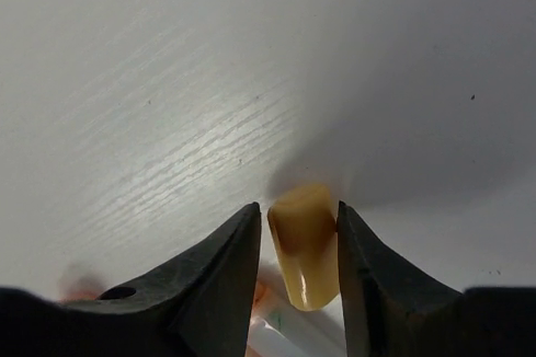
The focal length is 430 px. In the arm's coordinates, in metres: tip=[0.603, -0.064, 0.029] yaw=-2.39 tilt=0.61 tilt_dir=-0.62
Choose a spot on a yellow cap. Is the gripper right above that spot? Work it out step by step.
Yellow cap: at (304, 257)
Going straight down, the gripper lands at: (297, 215)
Offset right in the picture: about 0.005 m
Offset up in the picture: about -0.010 m
Picture right, in the arm's axes = (cos(yaw), sin(yaw)) = (cos(-2.39), sin(-2.39)) = (-0.731, -0.683)
Picture up, in the arm's axes = (-sin(yaw), cos(yaw)) = (0.683, -0.731)
Move = offset right * picture right + offset up * picture up = 0.005 * (-0.731, -0.683) + (-0.010) * (0.683, -0.731) = (-0.010, 0.004) m
Goal = tip + move = (0.603, -0.064) + (-0.010, 0.004) = (0.593, -0.060) m
Distance to move = sqrt((-0.010)^2 + 0.004^2) = 0.011 m
Lined up (within 0.02 m)? 0.011 < 0.02, so yes
